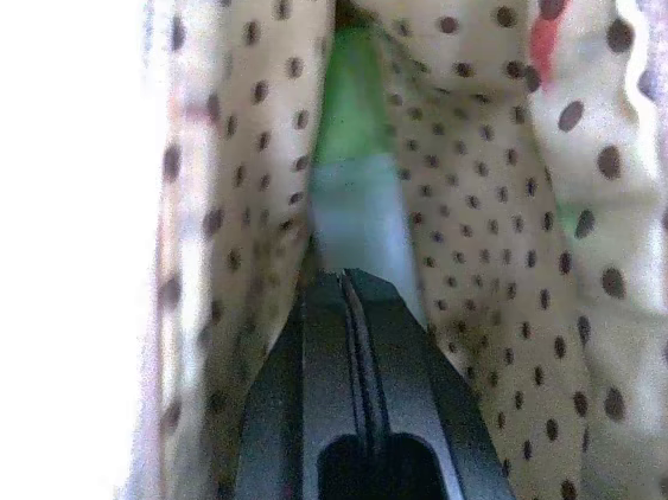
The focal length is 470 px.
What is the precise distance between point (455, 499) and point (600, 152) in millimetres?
46

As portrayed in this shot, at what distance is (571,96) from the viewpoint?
64mm

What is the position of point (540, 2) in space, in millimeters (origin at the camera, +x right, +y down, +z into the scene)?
(27, -33, 62)

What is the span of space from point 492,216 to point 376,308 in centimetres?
4.5

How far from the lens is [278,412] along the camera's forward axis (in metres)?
0.060

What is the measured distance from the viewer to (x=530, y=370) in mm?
88

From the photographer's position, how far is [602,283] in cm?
6.4

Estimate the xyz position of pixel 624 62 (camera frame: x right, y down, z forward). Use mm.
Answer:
(35, -22, 56)

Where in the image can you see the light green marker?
(351, 141)

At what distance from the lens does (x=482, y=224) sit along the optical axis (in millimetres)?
109

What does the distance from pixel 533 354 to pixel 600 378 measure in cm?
2.4

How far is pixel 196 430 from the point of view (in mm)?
67

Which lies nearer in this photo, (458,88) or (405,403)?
(405,403)

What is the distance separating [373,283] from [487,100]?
0.044 metres

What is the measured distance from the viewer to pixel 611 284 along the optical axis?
0.204ft

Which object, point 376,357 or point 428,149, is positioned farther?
point 428,149

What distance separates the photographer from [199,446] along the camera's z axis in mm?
68
